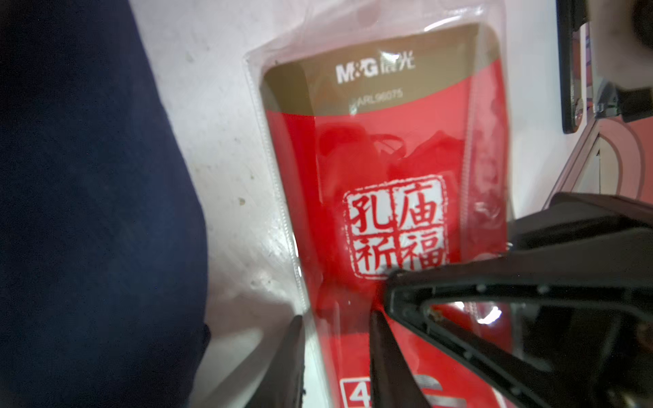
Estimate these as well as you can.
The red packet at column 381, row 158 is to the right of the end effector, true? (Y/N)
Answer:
Y
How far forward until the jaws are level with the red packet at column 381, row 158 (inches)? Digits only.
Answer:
0.7
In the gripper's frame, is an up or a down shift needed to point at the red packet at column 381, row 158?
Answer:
up
